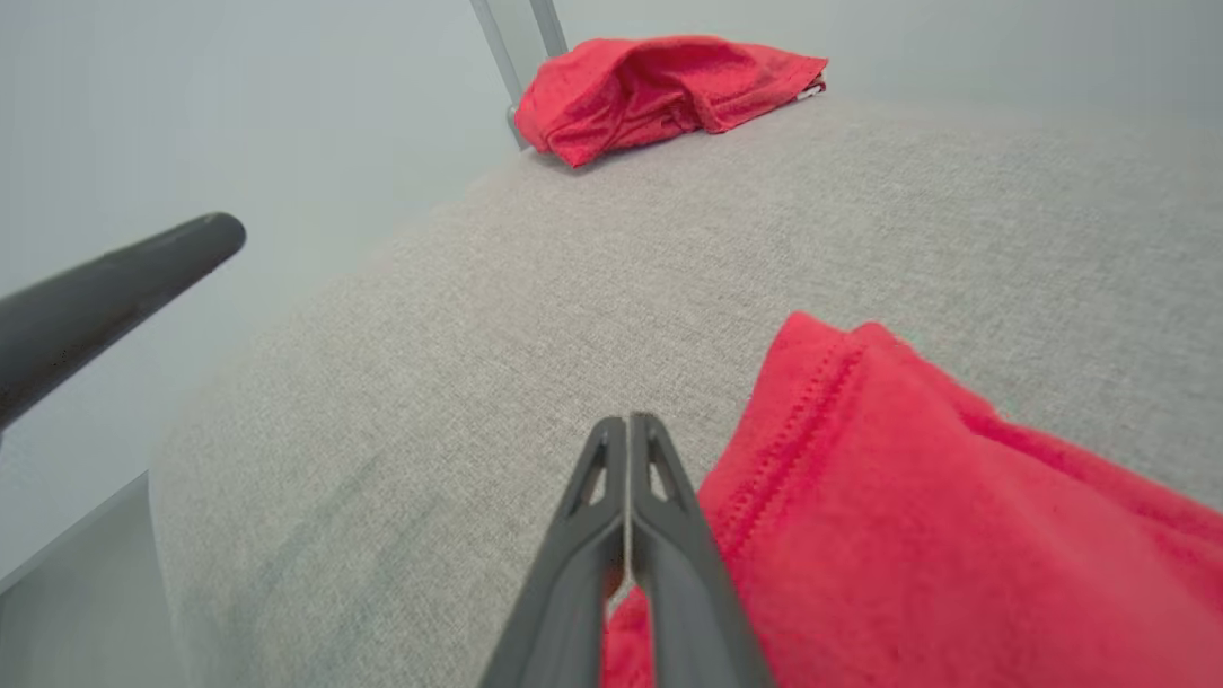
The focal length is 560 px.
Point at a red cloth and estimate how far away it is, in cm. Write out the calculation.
Location: (626, 93)
Edge pixels: (659, 39), (681, 133)
Apparent span = √((681 − 659)² + (133 − 39)²) = 97 px
Real span ≈ 5.8 cm
Depth = focal length × real span / apparent span = 560 × 5.8 / 97 = 33.5 cm
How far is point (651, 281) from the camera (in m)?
0.25
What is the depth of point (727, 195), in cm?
28.9
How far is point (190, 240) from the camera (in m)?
0.14
